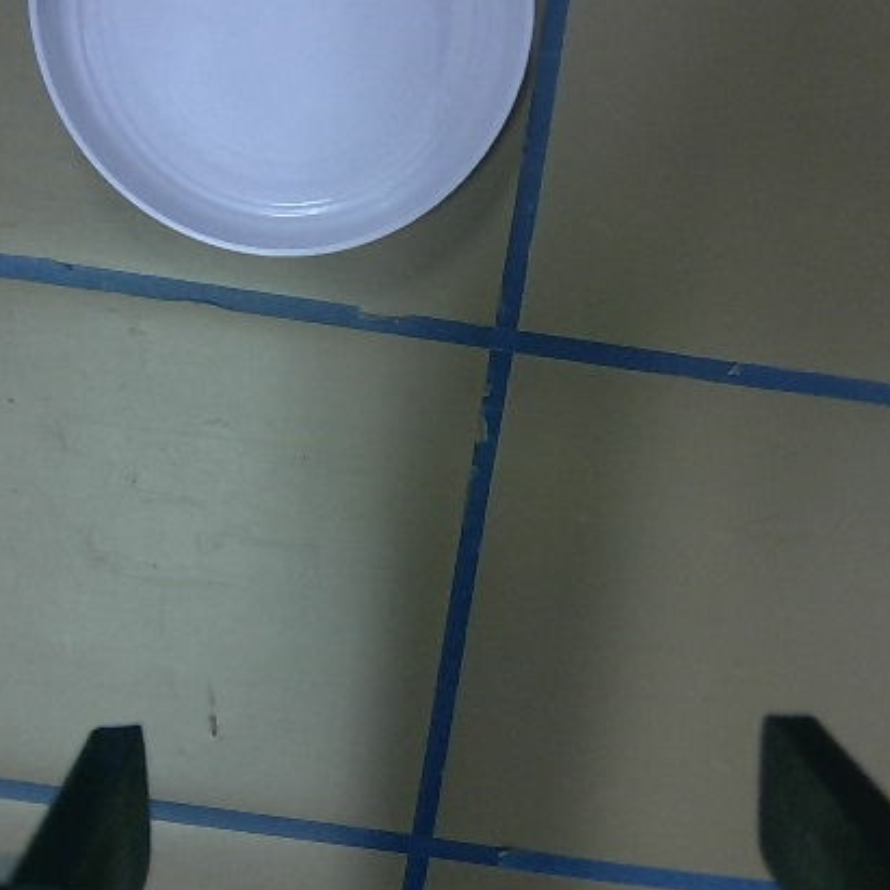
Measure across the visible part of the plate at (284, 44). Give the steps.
True size ≈ 19.8 cm
Opposite edges: (37, 57), (527, 57)
Size in the image = 527 - 37 = 490 px
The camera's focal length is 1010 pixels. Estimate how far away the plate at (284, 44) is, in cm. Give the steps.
Distance from the camera = focal length * true size / size in the image = 1010 * 19.8 / 490 = 40.8 cm
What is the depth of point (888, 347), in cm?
45.3
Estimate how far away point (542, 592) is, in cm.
46.8
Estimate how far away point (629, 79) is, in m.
0.432
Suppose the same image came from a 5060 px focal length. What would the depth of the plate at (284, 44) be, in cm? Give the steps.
Distance from the camera = focal length * true size / size in the image = 5060 * 19.8 / 490 = 204.5 cm
